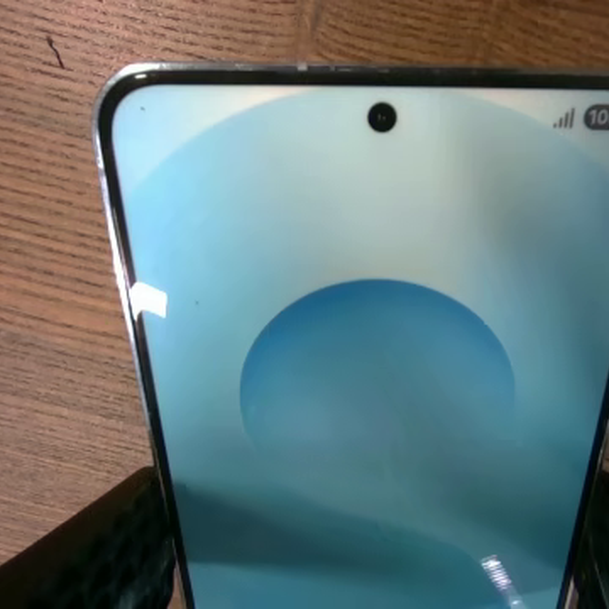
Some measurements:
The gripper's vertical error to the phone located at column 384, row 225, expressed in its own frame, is five centimetres up.
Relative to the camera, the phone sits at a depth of seven centimetres.
